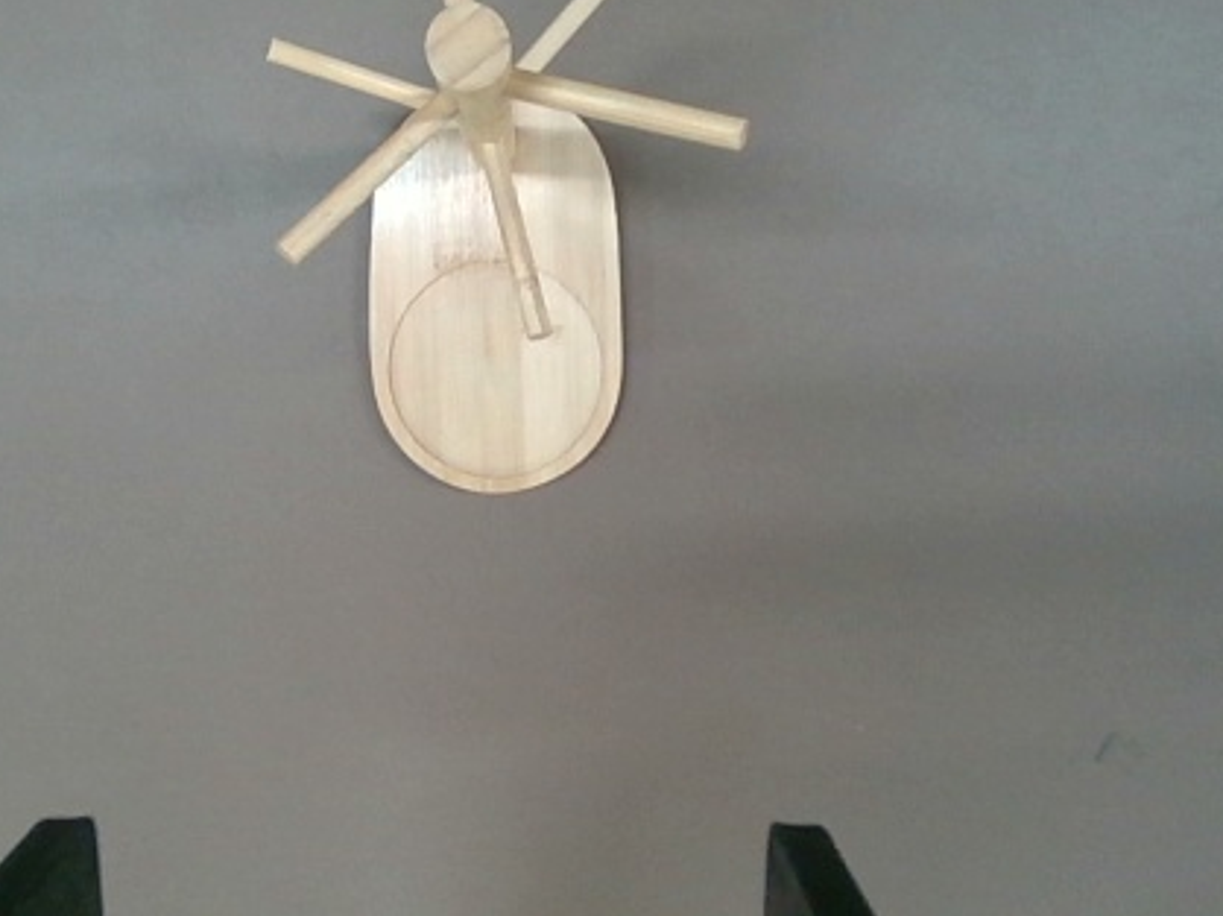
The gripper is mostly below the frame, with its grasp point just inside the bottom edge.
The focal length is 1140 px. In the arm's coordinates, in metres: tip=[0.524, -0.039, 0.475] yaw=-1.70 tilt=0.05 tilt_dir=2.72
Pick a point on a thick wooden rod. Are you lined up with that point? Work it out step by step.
Thick wooden rod: pixel (595, 100)
Spot straight below the gripper: (498, 461)
Gap right in the image ≈ 0.041 m
Gap up in the image ≈ 0.154 m
Image right, in the arm's axes = (cos(yaw), sin(yaw)) = (cos(-1.70), sin(-1.70)) = (-0.129, -0.992)
Image up, in the arm's axes = (-sin(yaw), cos(yaw)) = (0.992, -0.129)
Move = gap right × image right + gap up × image up = 0.041 × (-0.129, -0.992) + 0.154 × (0.992, -0.129) = (0.147, -0.061) m
Goal = tip + move = (0.524, -0.039) + (0.147, -0.061) = (0.671, -0.100) m
Length of the move = √(0.147² + (-0.061)²) = 0.159 m
Lined up (within 0.02 m)? 0.159 ≥ 0.02, so no
